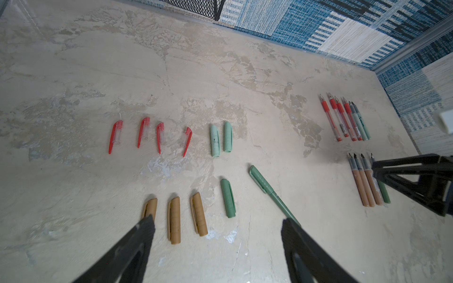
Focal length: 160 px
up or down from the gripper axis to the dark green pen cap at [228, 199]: Down
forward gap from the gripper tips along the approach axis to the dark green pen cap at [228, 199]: 13.0 centimetres
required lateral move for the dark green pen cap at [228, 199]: Right
